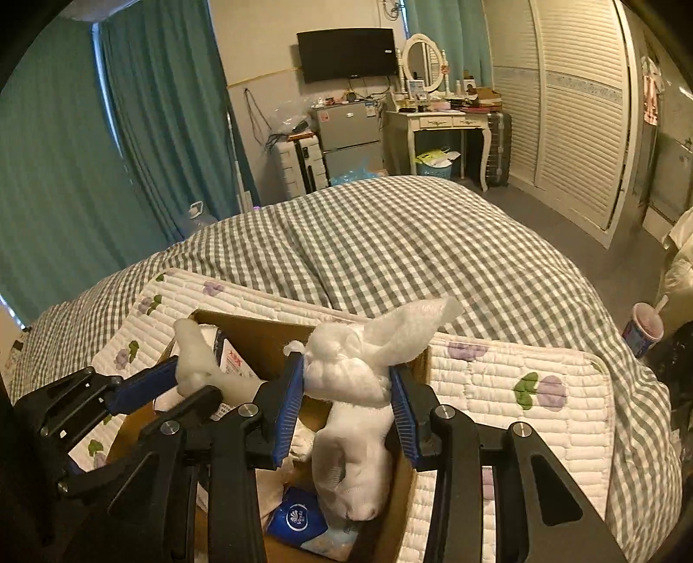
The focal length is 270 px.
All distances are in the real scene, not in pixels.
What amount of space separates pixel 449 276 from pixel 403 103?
183.2cm

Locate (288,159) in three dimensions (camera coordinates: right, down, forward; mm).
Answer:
(-352, -804, 1474)

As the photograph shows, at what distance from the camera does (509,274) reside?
1.050ft

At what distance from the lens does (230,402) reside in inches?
4.91

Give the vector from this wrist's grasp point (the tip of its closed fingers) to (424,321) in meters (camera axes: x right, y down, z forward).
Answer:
(0.029, -0.024, -0.029)

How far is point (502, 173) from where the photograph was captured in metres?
1.886

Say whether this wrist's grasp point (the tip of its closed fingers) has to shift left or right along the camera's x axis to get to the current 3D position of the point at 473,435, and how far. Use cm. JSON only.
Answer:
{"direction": "right", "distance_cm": 3.7}

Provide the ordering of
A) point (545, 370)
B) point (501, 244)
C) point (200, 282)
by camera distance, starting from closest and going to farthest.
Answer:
point (545, 370) → point (501, 244) → point (200, 282)

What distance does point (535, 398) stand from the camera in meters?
0.210

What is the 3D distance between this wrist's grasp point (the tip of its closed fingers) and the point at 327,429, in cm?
7.5

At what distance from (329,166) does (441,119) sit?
34.49 inches

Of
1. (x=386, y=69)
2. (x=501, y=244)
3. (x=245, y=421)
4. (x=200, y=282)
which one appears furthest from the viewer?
(x=386, y=69)

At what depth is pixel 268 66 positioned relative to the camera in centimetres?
133.5

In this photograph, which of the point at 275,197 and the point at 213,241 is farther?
the point at 275,197

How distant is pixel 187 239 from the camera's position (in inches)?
19.49

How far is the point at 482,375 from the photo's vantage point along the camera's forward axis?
24.5 centimetres

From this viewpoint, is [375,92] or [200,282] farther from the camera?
[375,92]

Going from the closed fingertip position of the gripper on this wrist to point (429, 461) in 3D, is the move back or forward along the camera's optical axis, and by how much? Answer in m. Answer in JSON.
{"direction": "back", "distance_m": 0.065}

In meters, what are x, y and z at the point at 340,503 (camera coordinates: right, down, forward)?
(-0.004, 0.149, 0.142)

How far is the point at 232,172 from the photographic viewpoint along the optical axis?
178.3cm

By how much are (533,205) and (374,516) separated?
7.624 ft

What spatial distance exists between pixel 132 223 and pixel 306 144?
4.432 ft

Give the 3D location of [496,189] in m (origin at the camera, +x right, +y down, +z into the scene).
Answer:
(1.300, -0.869, 1.924)

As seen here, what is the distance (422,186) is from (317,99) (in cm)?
152.1

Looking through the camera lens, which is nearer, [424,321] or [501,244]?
[424,321]

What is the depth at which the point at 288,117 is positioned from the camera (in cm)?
144.5

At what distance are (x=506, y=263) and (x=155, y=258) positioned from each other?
69.3 cm
